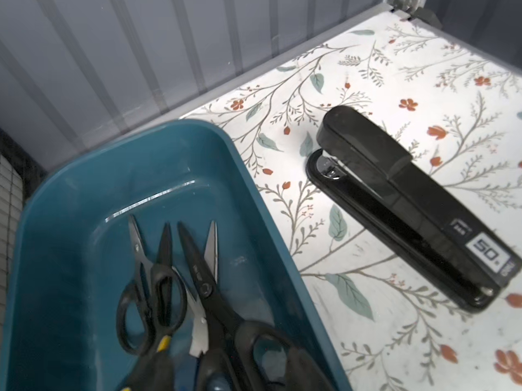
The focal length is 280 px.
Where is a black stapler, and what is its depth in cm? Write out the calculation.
Pixel: (362, 169)
Edge pixels: (381, 240), (433, 180)
Span in pixels = √((433 − 381)² + (240 − 180)²) = 79 px
Real span ≈ 5.4 cm
Distance from the camera = focal length × real span ÷ span in pixels = 280 × 5.4 ÷ 79 = 19.1 cm
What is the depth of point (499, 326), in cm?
17.4
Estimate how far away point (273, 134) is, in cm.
28.8
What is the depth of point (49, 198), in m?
0.207
